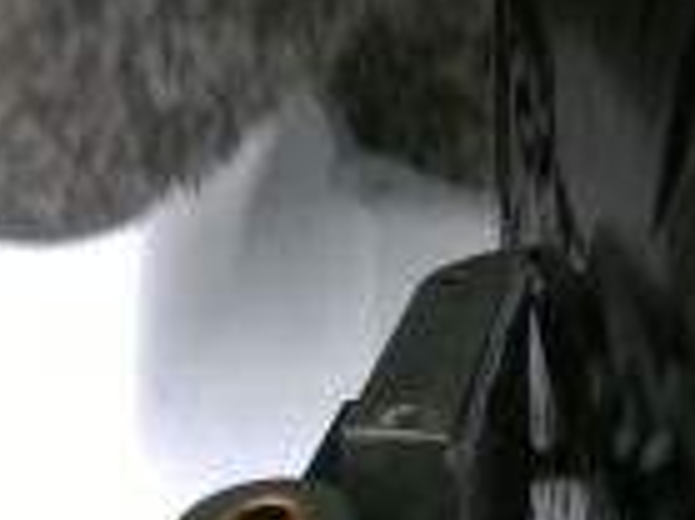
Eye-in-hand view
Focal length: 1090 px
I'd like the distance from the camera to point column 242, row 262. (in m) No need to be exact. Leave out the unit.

0.20

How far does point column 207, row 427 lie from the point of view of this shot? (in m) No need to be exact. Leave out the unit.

0.19

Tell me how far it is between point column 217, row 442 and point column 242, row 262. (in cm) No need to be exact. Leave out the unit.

3

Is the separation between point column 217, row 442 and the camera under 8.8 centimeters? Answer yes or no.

no

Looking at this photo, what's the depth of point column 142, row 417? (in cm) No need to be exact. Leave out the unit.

19

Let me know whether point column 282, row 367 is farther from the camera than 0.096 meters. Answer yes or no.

yes

